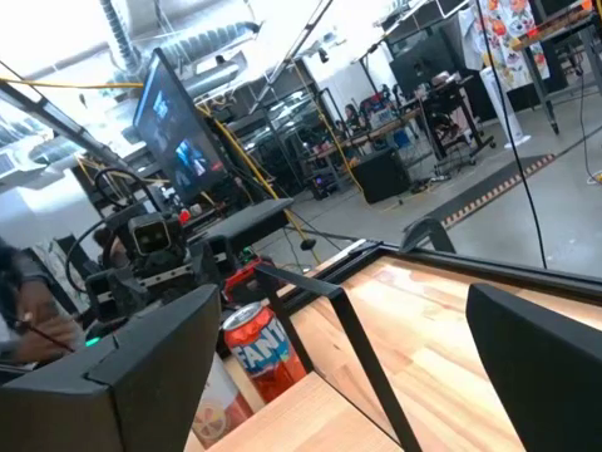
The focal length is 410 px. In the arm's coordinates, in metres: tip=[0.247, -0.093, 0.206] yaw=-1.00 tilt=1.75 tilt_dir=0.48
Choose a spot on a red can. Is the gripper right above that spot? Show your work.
Red can: pixel (256, 339)
Going straight down, the gripper lands: below the image
Error right in the image ≈ -0.136 m
Error up in the image ≈ 0.327 m
Image right, in the arm's axes = (cos(yaw), sin(yaw)) = (cos(-1.00), sin(-1.00)) = (0.540, -0.841)
Image up, in the arm's axes = (-sin(yaw), cos(yaw)) = (0.841, 0.540)
Move = error right · image right + error up · image up = -0.136 · (0.540, -0.841) + 0.327 · (0.841, 0.540) = (0.202, 0.291) m
Target = tip + move = (0.247, -0.093) + (0.202, 0.291) = (0.449, 0.198) m
Length of the move = √(0.202² + 0.291²) = 0.354 m
Lined up (within 0.02 m)? 0.354 ≥ 0.02, so no
